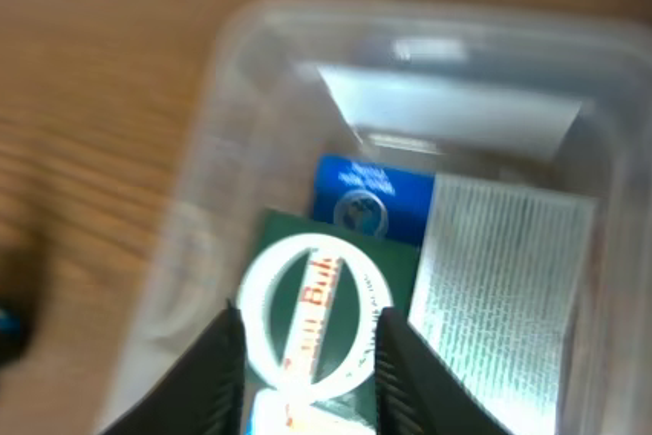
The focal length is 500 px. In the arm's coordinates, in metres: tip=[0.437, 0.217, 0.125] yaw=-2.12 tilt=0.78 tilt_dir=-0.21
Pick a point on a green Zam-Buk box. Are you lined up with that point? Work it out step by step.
Green Zam-Buk box: pixel (329, 274)
Spot straight below the gripper: (403, 332)
Error right in the picture: about -0.018 m
Error up in the picture: about 0.020 m
Picture right, in the arm's axes = (cos(yaw), sin(yaw)) = (cos(-2.12), sin(-2.12)) = (-0.522, -0.853)
Picture up, in the arm's axes = (-sin(yaw), cos(yaw)) = (0.853, -0.522)
Move = error right * picture right + error up * picture up = -0.018 * (-0.522, -0.853) + 0.020 * (0.853, -0.522) = (0.026, 0.005) m
New position = tip + move = (0.437, 0.217) + (0.026, 0.005) = (0.463, 0.222) m
Length of the move = sqrt(0.026^2 + 0.005^2) = 0.026 m
Lined up (within 0.02 m)? 0.026 >= 0.02, so no
